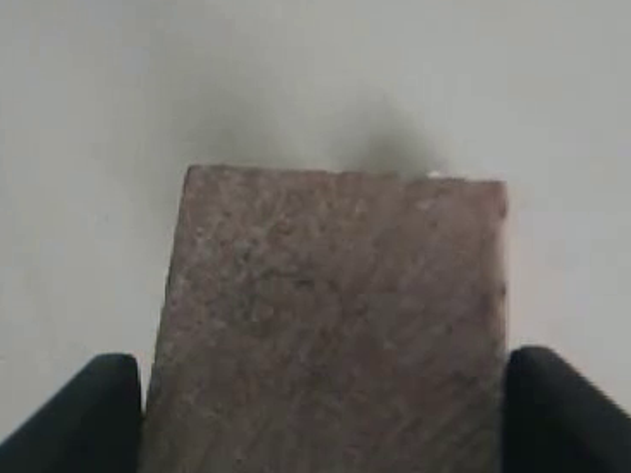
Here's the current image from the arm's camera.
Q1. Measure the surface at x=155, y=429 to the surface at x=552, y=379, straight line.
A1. around 51 mm

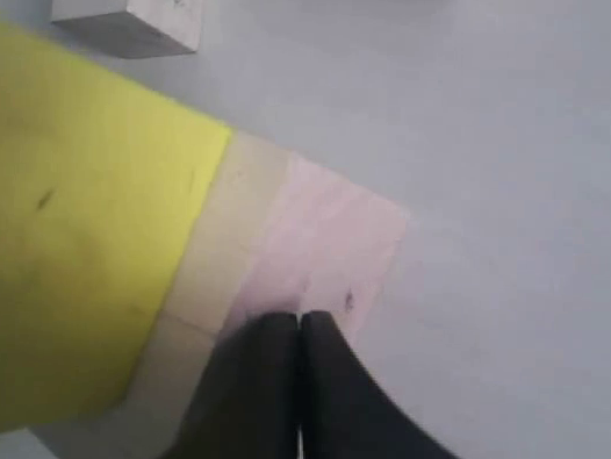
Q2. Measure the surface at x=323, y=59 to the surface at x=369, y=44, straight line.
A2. around 17 mm

